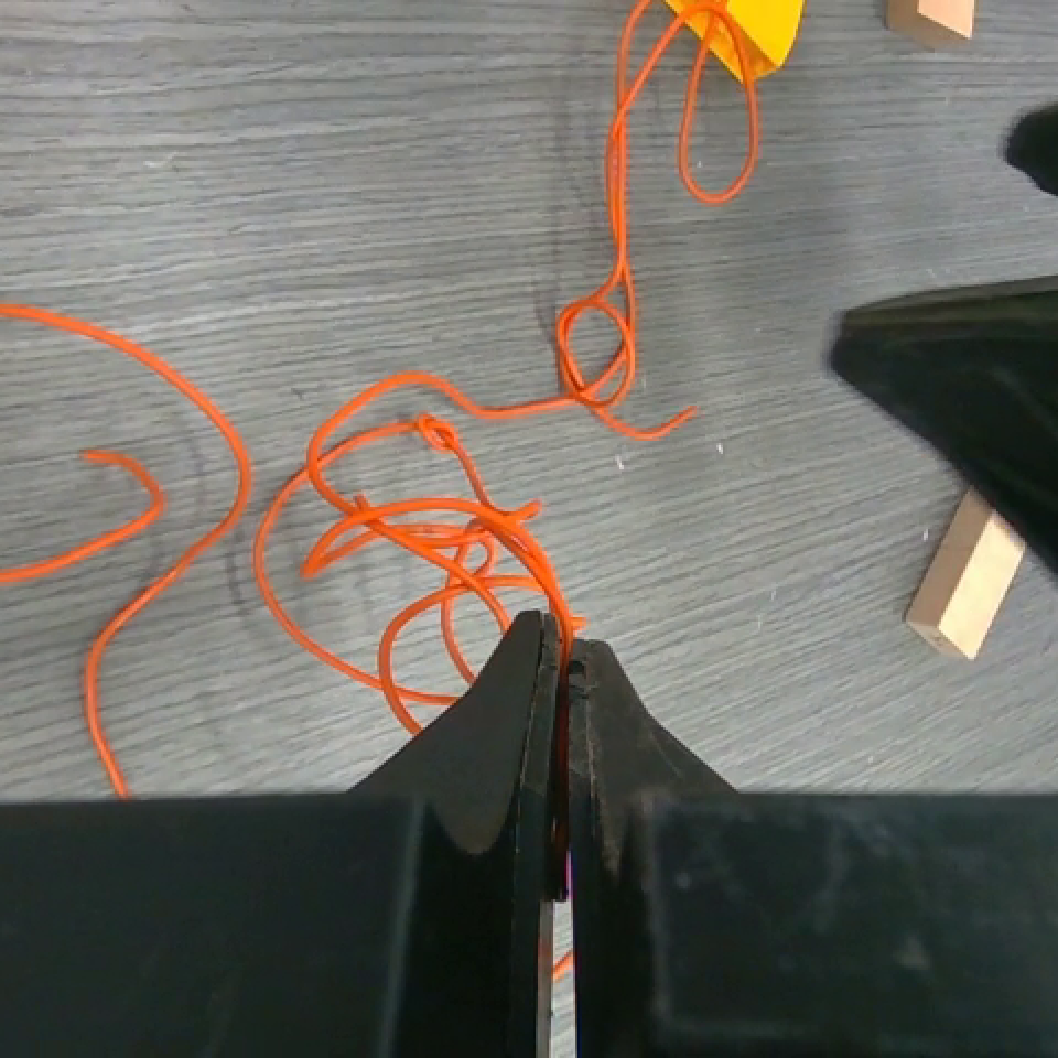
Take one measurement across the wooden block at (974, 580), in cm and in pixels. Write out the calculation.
Physical size ≈ 2.7 cm
Endpoints: (934, 561), (1003, 594)
Apparent size = √((1003 − 934)² + (594 − 561)²) = 76 px
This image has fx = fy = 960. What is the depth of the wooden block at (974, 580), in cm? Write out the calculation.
Distance from the camera = focal length × physical size ÷ apparent size = 960 × 2.7 ÷ 76 = 34.1 cm
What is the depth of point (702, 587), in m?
0.276
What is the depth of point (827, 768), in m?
0.311
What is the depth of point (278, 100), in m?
0.203
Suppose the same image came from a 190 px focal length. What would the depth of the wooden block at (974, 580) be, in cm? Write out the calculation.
Distance from the camera = focal length × physical size ÷ apparent size = 190 × 2.7 ÷ 76 = 6.8 cm
